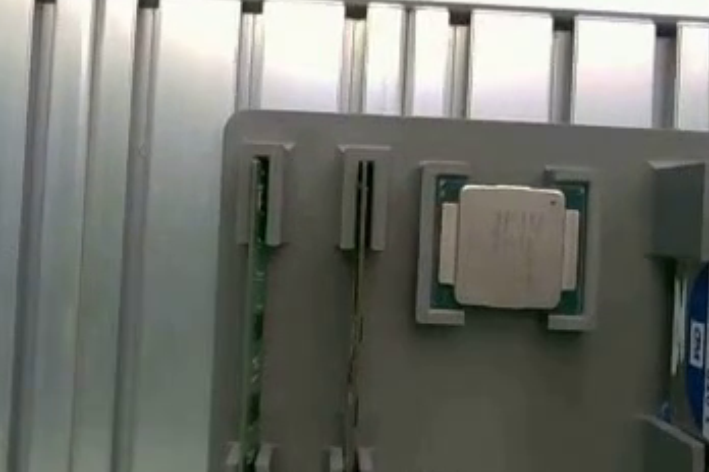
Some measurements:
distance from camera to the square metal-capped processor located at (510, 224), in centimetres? approx. 28.4 centimetres
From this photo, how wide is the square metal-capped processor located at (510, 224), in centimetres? approx. 3.8 centimetres
